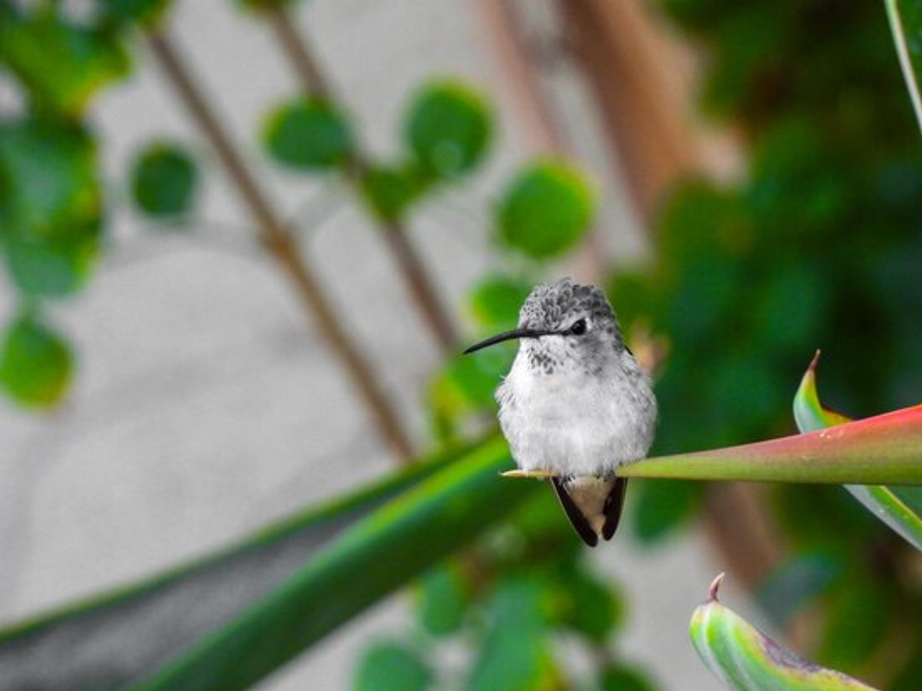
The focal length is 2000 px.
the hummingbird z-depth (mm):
480
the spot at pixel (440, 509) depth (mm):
688
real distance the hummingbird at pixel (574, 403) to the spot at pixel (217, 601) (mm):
260
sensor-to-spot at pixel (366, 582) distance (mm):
677
